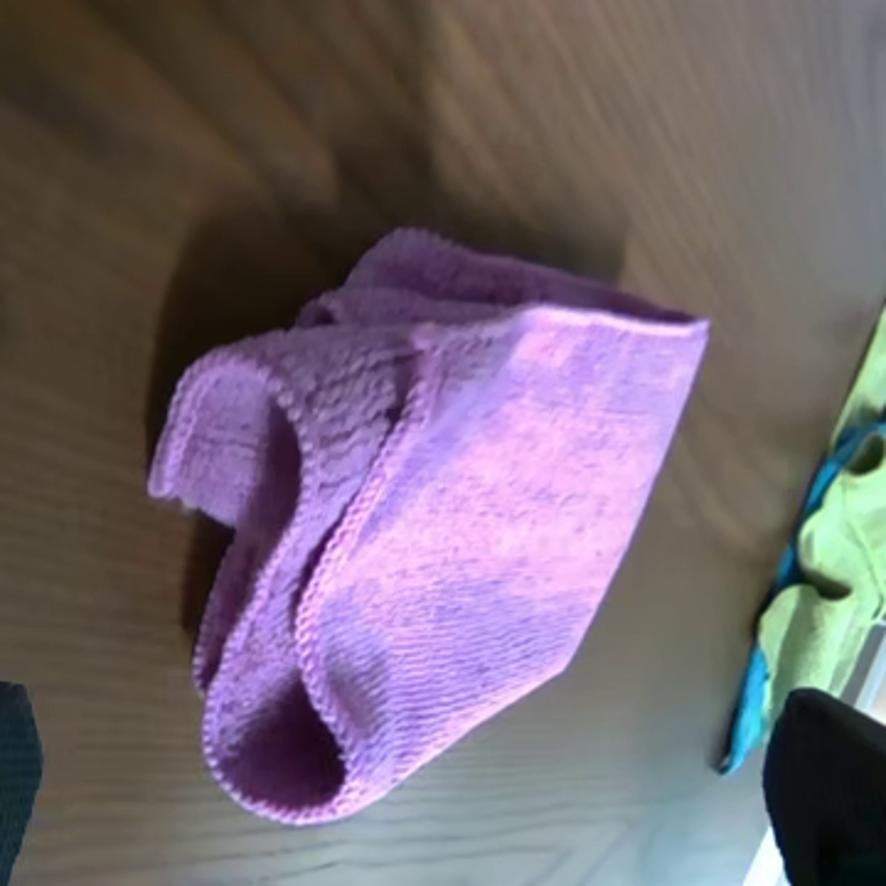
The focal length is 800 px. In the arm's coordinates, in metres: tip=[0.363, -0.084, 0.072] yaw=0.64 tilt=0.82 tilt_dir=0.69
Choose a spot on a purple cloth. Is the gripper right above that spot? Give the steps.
Purple cloth: at (419, 441)
Going straight down, the gripper lands at: (58, 496)
Gap right in the picture ≈ 0.048 m
Gap up in the picture ≈ 0.011 m
Picture right, in the arm's axes = (cos(yaw), sin(yaw)) = (cos(0.64), sin(0.64)) = (0.802, 0.597)
Picture up, in the arm's axes = (-sin(yaw), cos(yaw)) = (-0.597, 0.802)
Move = gap right × picture right + gap up × picture up = 0.048 × (0.802, 0.597) + 0.011 × (-0.597, 0.802) = (0.032, 0.037) m
New position = tip + move = (0.363, -0.084) + (0.032, 0.037) = (0.395, -0.047) m
Length of the move = √(0.032² + 0.037²) = 0.049 m
Lined up (within 0.02 m)? 0.049 ≥ 0.02, so no
